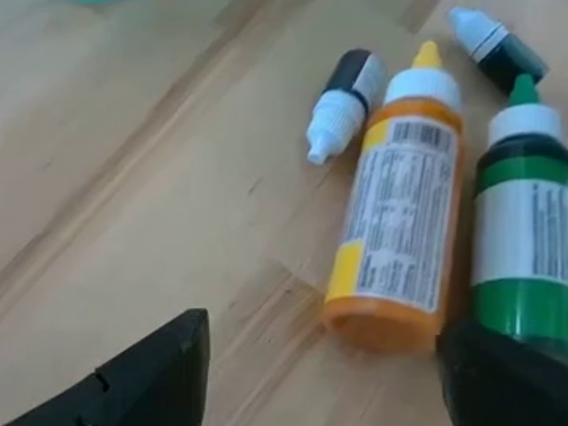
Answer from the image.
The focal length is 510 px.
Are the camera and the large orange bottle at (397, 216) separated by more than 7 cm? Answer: yes
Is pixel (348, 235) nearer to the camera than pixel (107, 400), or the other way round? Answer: pixel (107, 400)
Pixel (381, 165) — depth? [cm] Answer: 16.0
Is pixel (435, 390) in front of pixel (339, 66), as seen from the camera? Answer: yes
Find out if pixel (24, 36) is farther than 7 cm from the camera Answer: yes
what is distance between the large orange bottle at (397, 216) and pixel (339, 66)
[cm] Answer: 7.1
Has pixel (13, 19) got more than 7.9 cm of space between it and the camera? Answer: yes
